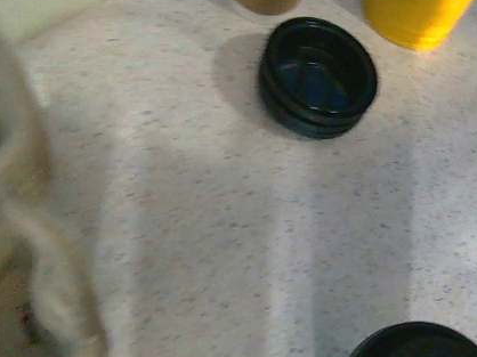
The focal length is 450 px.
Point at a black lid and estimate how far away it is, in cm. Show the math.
Position in the image: (317, 75)
Endpoints: (264, 50), (368, 108)
Apparent span = √((368 - 264)² + (108 - 50)²) = 119 px
Actual span ≈ 8.4 cm
Distance from the camera = focal length × actual span / apparent span = 450 × 8.4 / 119 = 31.8 cm
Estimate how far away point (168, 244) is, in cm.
29.1
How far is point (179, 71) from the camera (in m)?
0.340
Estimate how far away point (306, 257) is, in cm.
31.1
